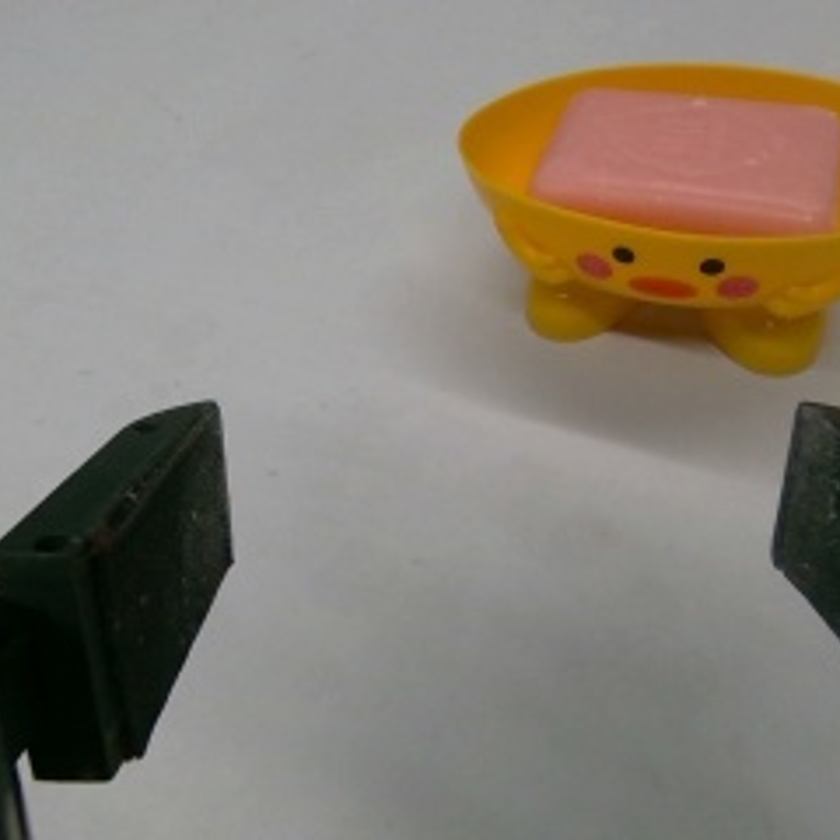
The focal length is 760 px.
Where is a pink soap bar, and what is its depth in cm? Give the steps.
Position in the image: (694, 166)
Opposite edges: (546, 151), (839, 176)
Span in pixels = √((839 - 546)² + (176 - 151)²) = 294 px
Real span ≈ 7.3 cm
Distance = focal length × real span / span in pixels = 760 × 7.3 / 294 = 18.9 cm
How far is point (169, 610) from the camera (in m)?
0.08
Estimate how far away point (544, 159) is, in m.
0.20
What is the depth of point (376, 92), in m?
0.34
